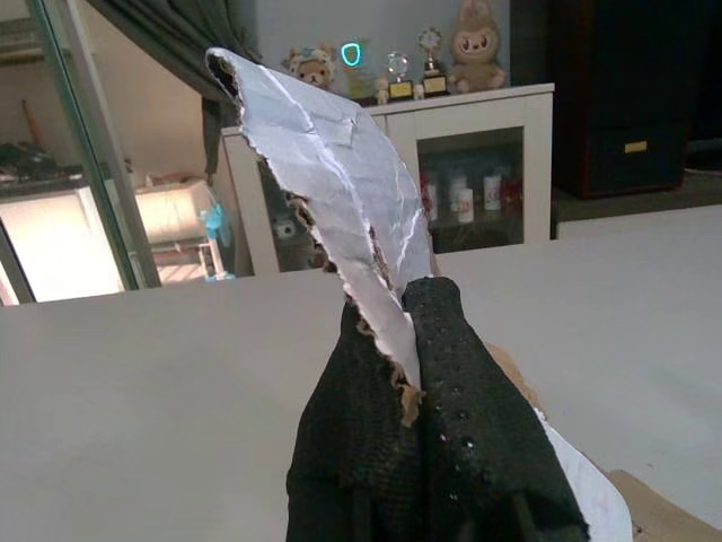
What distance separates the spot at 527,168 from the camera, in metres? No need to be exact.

The scene depth at the spot at 527,168 is 0.97 m.

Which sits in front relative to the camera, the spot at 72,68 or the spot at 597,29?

Of the spot at 72,68 and the spot at 597,29, the camera is closer to the spot at 597,29.

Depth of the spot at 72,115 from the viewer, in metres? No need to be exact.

The spot at 72,115 lies at roughly 1.15 m from the camera.

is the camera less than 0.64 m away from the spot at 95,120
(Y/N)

N.

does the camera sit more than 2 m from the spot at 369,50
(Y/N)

N.

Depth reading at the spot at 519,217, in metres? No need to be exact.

The spot at 519,217 sits 1.03 m from the camera.

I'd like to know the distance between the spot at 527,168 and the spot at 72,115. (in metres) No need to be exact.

A straight line from the spot at 527,168 to the spot at 72,115 would be 1.11 m long.

